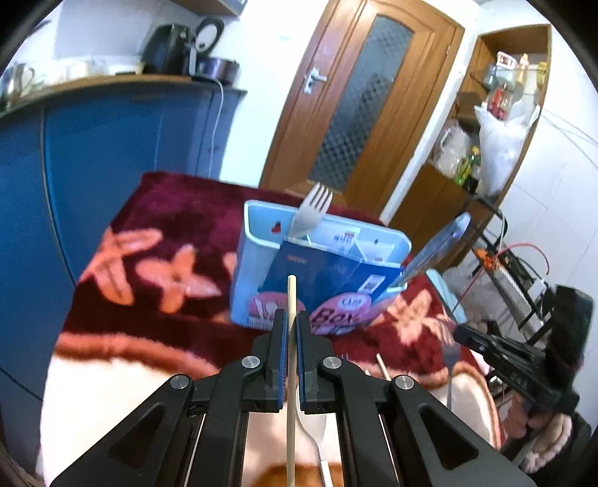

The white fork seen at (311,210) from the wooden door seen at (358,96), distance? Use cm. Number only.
131.7
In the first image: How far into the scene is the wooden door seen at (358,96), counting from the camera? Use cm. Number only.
110.3
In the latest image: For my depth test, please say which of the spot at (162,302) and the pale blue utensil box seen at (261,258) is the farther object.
spot at (162,302)
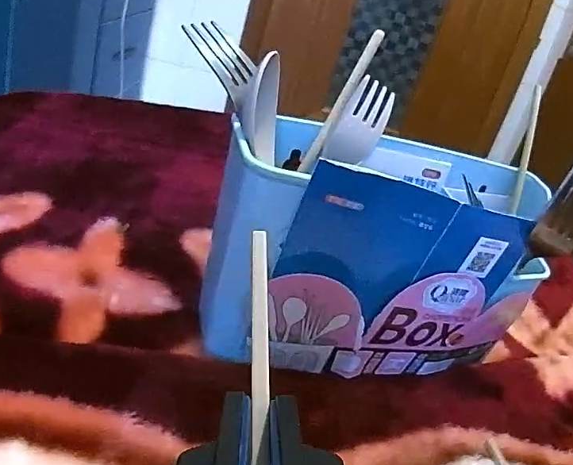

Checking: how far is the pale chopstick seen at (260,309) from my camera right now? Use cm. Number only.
14.2
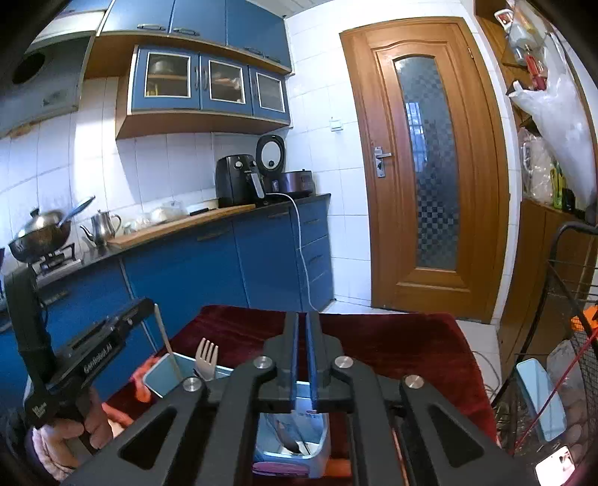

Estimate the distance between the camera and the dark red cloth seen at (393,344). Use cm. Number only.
34.7
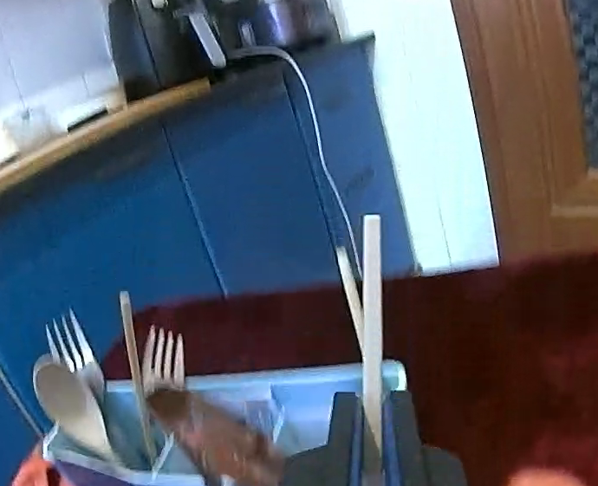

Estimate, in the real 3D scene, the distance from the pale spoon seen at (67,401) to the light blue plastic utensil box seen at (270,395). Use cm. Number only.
12.0
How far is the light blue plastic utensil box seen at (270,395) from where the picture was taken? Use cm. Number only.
25.3
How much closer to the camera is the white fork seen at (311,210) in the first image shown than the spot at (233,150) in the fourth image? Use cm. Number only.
86.6
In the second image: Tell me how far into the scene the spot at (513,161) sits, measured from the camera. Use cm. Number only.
141.7
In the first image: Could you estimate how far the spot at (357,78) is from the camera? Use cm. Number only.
102.8
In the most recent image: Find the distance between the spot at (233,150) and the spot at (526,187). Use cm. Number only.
82.3
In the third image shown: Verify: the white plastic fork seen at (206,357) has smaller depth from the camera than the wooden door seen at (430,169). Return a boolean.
true
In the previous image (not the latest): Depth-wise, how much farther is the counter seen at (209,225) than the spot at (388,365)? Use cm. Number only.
50.0
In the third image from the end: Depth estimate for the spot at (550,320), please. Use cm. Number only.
37.3
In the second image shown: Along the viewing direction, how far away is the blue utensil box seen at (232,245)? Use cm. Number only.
21.0
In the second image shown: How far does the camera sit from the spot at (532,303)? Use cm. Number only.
37.2
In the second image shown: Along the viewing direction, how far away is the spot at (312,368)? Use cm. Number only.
24.5
